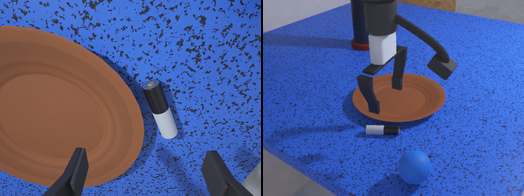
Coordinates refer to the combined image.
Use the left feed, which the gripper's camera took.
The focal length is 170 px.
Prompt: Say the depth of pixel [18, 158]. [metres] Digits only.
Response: 0.221

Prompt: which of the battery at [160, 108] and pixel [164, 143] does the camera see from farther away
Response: pixel [164, 143]

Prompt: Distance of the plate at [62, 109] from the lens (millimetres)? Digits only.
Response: 184

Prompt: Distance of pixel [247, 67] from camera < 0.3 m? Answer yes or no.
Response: yes

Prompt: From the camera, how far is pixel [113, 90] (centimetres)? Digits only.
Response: 15.7

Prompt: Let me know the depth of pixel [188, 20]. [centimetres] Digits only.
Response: 13.7

